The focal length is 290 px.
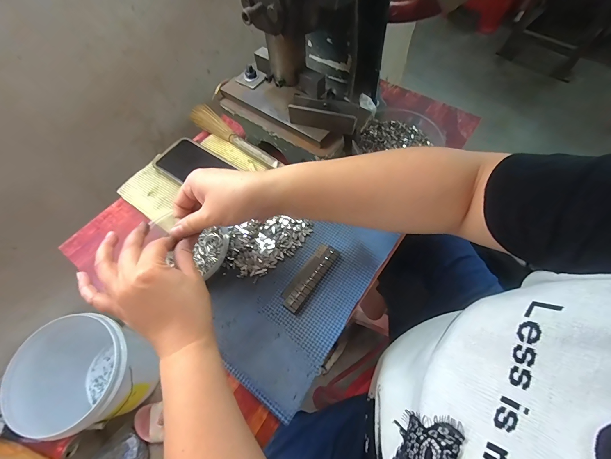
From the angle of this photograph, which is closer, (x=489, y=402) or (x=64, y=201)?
(x=489, y=402)

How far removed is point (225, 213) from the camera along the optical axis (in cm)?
28.5

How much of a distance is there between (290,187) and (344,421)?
15.59 inches

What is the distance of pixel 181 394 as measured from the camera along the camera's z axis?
237 mm

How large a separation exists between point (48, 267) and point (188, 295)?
59.8 centimetres

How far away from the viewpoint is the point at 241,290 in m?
0.375

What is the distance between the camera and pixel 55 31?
42.4 cm

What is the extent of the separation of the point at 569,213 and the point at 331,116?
267 millimetres

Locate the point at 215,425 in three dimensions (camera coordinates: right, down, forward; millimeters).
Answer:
(-71, 155, 229)

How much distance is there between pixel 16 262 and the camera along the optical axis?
23.14 inches

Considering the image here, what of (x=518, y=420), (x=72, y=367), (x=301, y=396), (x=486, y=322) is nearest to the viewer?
(x=518, y=420)

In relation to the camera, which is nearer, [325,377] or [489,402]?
[489,402]

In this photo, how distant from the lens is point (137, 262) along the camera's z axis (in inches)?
10.45

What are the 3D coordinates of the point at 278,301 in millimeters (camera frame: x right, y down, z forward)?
(-34, 91, 366)

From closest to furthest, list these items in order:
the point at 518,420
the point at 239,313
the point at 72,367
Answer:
1. the point at 518,420
2. the point at 239,313
3. the point at 72,367

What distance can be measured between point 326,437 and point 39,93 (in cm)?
69.7

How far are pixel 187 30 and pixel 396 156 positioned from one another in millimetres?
523

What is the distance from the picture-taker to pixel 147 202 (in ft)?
1.492

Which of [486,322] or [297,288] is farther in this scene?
[297,288]

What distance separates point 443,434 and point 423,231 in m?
0.191

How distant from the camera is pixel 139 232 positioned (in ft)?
0.998

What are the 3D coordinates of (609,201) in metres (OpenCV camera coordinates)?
(0.220, -0.020, 0.210)

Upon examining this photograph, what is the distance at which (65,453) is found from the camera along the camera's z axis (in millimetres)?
699
